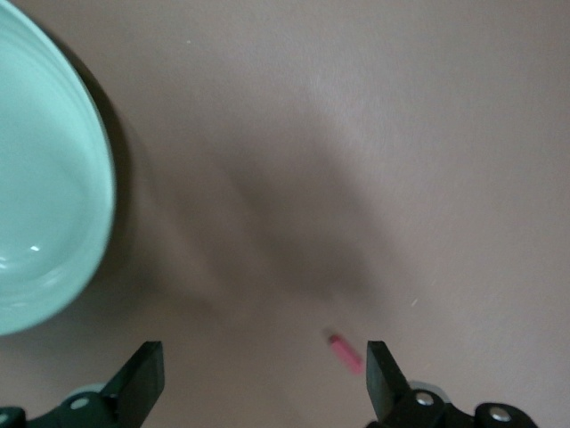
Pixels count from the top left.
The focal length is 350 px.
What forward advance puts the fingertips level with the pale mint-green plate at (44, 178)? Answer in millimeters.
Around 44 mm
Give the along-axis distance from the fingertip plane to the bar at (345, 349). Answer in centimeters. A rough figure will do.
Around 6 cm
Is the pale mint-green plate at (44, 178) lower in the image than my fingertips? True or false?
False
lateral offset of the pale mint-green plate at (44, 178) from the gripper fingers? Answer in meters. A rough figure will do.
0.13 m left
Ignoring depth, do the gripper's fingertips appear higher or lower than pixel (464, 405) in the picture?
Higher
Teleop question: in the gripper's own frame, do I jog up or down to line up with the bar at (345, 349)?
Down
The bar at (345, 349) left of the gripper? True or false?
False
